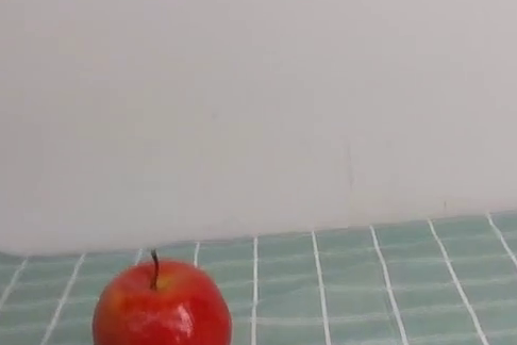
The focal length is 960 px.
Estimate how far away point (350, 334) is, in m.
0.58
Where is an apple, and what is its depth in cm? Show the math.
Pixel: (161, 313)
Edges: (94, 344), (227, 305)
Size in pixels = sqrt((227 - 94)^2 + (344 - 305)^2) = 139 px
Physical size ≈ 7.3 cm
Distance = focal length * physical size / size in pixels = 960 * 7.3 / 139 = 50.4 cm
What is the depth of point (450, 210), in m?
0.73
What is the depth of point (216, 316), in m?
0.52
